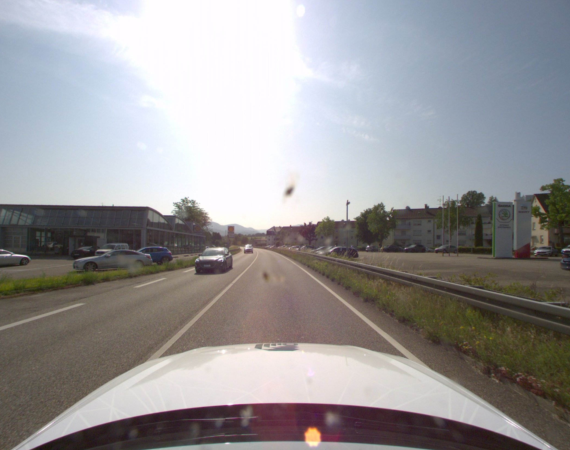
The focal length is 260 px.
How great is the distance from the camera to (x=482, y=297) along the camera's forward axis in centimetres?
419

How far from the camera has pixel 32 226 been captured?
33943 millimetres

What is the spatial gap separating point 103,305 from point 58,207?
126 feet

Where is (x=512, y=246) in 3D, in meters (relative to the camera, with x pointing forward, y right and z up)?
(29.15, 24.06, -2.37)

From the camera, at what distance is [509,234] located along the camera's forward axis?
96.0ft

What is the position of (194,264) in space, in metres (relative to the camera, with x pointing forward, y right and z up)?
(20.99, -7.41, -3.23)

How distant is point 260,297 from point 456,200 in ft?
187

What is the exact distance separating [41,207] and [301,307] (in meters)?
44.3

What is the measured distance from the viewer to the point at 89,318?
5.73 meters

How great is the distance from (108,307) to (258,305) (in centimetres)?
405

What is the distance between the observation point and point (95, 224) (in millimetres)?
34419

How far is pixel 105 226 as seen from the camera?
34413mm

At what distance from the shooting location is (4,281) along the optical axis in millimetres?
8423

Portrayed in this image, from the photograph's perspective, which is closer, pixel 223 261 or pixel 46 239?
pixel 223 261

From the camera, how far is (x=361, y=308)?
6.27 meters

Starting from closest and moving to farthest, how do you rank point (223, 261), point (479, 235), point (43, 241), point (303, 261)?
point (223, 261), point (303, 261), point (43, 241), point (479, 235)

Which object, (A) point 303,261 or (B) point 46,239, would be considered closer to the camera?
(A) point 303,261

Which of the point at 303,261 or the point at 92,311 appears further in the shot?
the point at 303,261

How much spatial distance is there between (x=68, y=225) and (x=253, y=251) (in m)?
29.9

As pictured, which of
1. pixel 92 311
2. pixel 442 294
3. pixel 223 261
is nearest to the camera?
pixel 442 294

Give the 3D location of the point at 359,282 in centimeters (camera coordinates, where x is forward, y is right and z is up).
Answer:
(859, 239, -186)

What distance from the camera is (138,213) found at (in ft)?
116

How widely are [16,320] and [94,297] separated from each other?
261 centimetres
